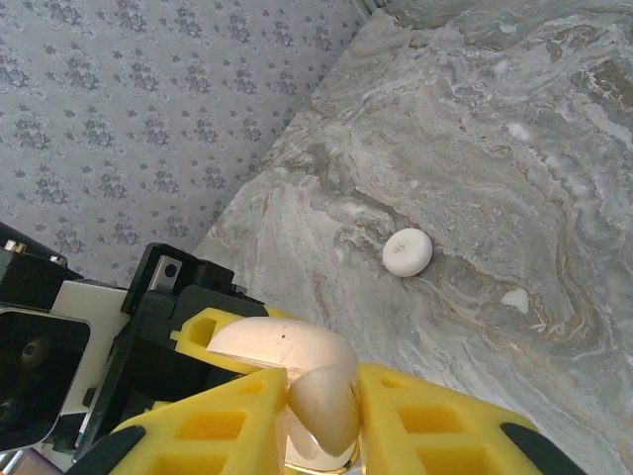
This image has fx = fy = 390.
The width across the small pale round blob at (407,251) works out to 1.9 inches.
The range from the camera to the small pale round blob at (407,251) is 14.3 inches.
